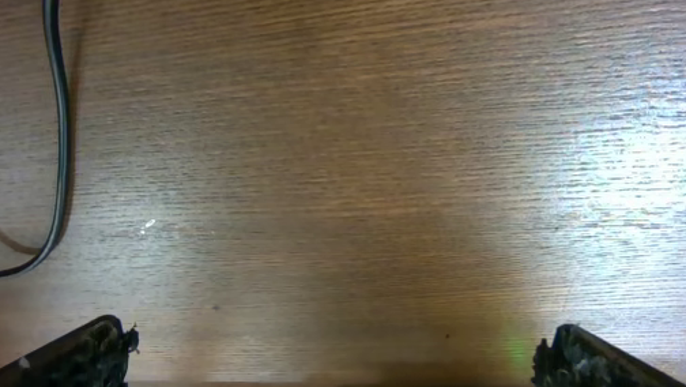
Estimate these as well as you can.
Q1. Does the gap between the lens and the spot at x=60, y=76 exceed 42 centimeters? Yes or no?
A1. no

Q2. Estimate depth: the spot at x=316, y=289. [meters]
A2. 0.230 meters

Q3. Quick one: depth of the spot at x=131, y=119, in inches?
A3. 7.5 inches

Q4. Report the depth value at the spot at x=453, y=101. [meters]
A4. 0.168 meters

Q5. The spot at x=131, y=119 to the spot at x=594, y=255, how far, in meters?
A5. 0.213 meters

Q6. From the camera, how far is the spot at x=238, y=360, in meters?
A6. 0.271 meters

